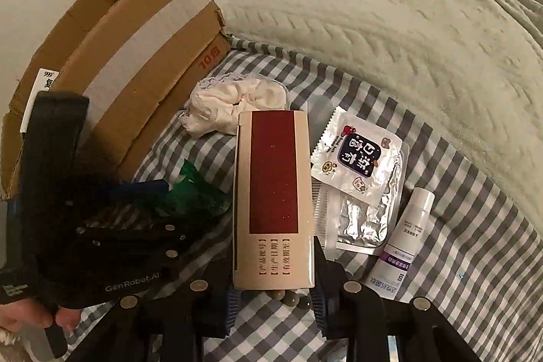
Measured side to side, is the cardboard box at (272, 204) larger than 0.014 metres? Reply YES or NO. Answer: YES
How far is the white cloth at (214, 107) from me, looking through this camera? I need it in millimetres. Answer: roughly 190 millimetres
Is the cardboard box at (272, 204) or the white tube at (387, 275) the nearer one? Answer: the cardboard box
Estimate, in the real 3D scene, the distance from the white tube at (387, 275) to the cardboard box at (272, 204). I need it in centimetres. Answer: roughly 10.6 centimetres
